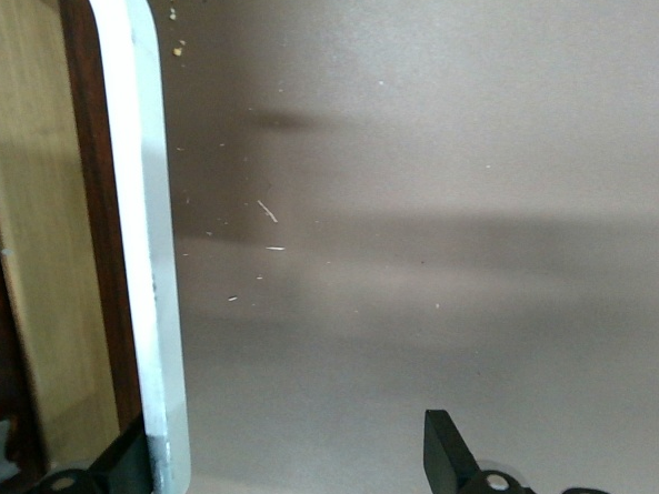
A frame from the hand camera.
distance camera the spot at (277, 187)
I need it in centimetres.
25.5 cm.
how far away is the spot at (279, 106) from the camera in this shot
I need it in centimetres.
24.2 cm, roughly.
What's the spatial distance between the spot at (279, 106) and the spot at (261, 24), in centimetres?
That's roughly 4.2 cm.
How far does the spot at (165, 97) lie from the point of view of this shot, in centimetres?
Roughly 25.3 cm from the viewpoint.
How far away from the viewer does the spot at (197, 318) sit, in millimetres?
The depth is 292 mm.
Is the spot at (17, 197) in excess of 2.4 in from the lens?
yep
